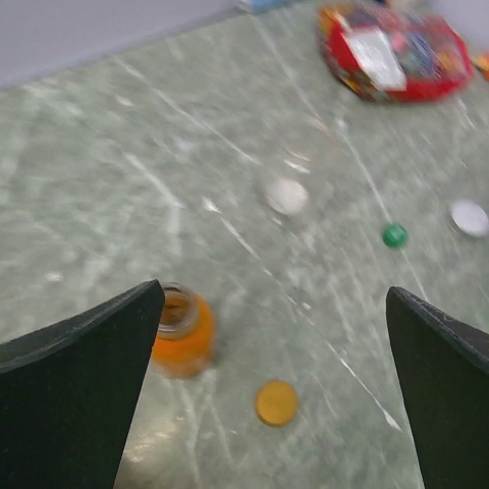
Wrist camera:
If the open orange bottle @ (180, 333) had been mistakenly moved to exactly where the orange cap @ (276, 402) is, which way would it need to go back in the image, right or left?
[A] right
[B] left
[B]
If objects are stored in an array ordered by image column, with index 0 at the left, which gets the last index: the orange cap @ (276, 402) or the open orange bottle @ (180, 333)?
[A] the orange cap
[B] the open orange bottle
[A]
